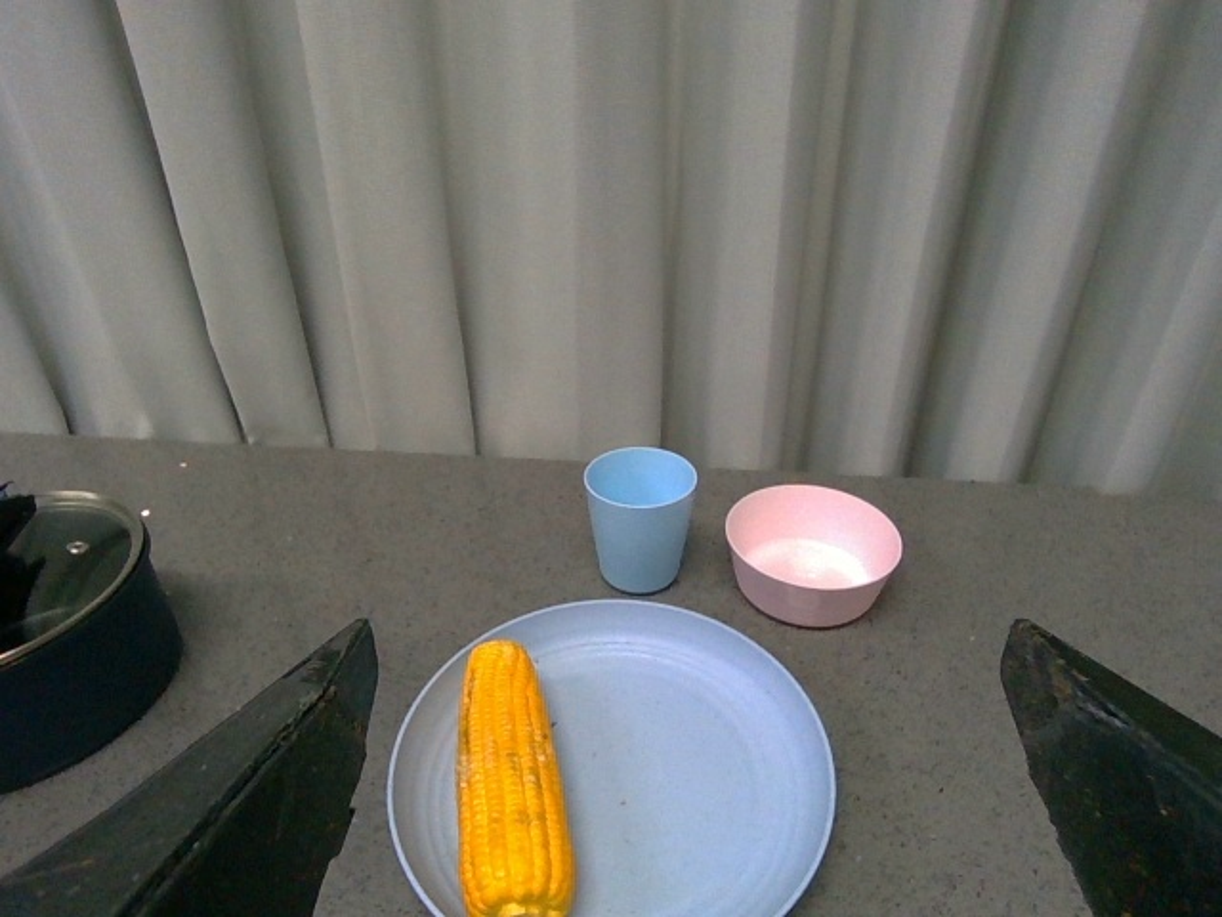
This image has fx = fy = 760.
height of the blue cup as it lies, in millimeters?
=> 84
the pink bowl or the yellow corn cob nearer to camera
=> yellow corn cob
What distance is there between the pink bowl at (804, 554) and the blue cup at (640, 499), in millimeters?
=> 131
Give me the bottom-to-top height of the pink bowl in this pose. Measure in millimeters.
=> 42
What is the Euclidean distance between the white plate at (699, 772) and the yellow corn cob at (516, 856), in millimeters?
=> 124
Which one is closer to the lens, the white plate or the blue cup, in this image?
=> white plate
